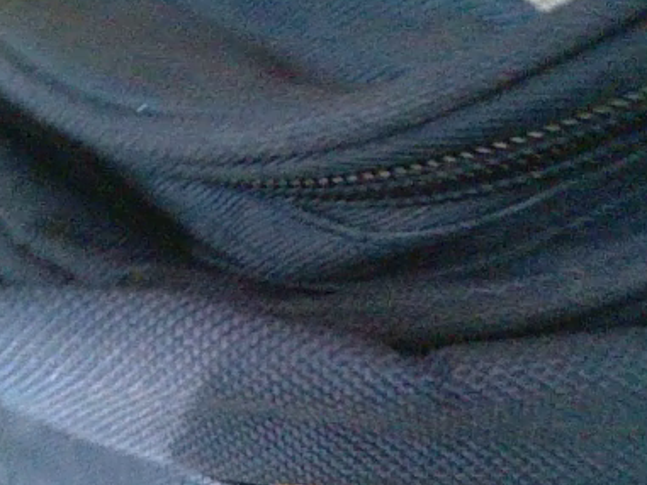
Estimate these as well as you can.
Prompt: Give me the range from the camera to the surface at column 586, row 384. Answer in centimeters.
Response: 6.1 cm

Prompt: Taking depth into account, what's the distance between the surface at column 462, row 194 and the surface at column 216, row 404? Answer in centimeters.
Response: 3.7 cm

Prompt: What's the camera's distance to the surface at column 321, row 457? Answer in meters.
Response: 0.063 m

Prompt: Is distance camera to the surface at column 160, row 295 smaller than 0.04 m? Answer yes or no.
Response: no

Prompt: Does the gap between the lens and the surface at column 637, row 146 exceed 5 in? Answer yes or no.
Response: no

